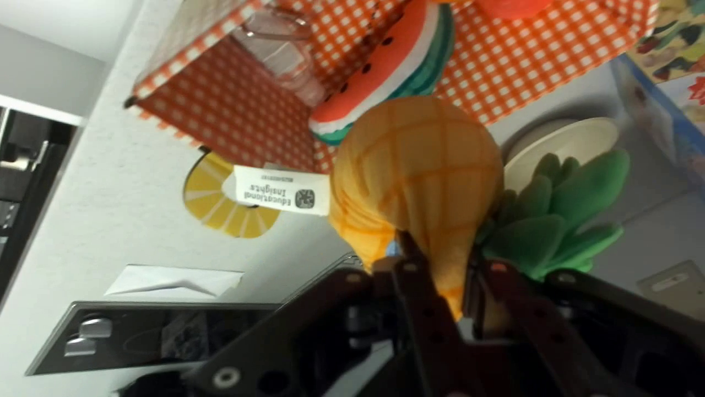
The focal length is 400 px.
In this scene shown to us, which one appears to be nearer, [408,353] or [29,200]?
[408,353]

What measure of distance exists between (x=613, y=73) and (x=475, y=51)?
0.242 meters

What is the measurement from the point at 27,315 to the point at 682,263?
2.902ft

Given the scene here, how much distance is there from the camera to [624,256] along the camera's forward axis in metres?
0.577

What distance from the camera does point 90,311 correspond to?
23.13 inches

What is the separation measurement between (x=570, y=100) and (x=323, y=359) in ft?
1.553

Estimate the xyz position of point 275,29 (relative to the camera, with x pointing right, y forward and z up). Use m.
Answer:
(-0.057, 0.292, 0.122)

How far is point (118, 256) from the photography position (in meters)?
0.495

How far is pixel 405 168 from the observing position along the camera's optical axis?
0.502ft

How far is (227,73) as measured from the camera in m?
0.271

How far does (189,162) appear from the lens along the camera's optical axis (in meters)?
0.391

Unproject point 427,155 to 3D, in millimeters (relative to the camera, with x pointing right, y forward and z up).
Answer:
(28, 153, 17)

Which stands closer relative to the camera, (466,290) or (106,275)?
(466,290)

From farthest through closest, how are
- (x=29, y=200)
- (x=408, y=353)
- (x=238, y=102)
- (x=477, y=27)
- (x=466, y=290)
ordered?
1. (x=29, y=200)
2. (x=477, y=27)
3. (x=238, y=102)
4. (x=466, y=290)
5. (x=408, y=353)

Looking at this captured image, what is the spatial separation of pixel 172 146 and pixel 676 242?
0.629 meters

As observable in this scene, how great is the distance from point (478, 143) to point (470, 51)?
0.596ft

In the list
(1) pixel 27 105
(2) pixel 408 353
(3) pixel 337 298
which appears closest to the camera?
(2) pixel 408 353

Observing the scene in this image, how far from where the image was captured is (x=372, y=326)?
0.122 m

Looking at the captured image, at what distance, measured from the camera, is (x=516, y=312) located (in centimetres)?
9.8

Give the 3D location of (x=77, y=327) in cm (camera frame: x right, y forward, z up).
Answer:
(-41.7, 61.1, -19.4)

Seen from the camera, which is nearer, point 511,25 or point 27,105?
point 511,25

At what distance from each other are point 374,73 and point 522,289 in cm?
21.2

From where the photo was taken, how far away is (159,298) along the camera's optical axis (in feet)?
2.018
